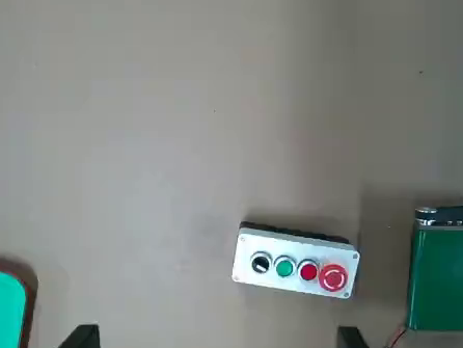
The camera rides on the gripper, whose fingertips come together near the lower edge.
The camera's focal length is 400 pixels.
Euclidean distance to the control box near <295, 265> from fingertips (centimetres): 40.6
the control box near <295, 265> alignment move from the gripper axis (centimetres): right 7.4; down 8.6
